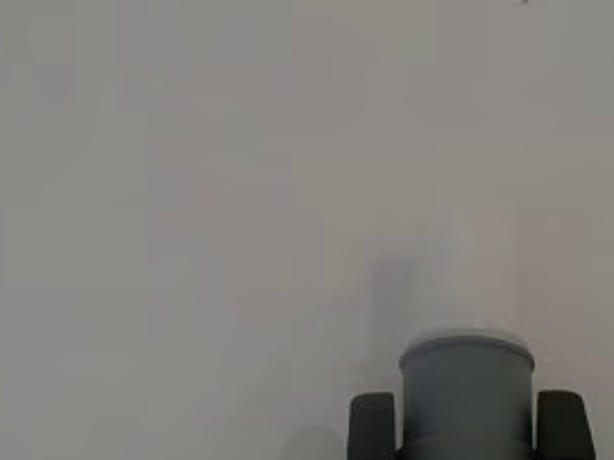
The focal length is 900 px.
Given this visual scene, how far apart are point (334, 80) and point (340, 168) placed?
27 millimetres

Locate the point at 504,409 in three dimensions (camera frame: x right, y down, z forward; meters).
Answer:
(0.033, 0.030, 0.146)

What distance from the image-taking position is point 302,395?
0.591 feet

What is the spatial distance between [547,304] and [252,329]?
6.2 centimetres

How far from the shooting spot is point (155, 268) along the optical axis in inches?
8.02

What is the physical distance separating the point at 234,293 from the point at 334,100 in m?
0.06

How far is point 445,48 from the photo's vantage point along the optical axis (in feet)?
0.73

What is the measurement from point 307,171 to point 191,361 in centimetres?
5.3

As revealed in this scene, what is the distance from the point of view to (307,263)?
0.20 m

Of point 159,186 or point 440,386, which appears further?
point 159,186

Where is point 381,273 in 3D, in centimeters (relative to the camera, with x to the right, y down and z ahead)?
(1.6, 0.9, 19.3)

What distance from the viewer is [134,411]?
0.18 m

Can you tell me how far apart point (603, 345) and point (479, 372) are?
0.03 m

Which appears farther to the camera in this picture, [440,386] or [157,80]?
[157,80]

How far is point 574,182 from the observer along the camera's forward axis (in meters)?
0.19

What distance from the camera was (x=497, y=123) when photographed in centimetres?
20.6

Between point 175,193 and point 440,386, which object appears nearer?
point 440,386

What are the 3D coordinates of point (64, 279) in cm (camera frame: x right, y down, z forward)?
(-5.3, 1.2, 20.8)

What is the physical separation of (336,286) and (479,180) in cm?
4.0

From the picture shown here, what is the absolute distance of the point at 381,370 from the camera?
179 mm

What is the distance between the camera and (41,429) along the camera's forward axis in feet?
0.62
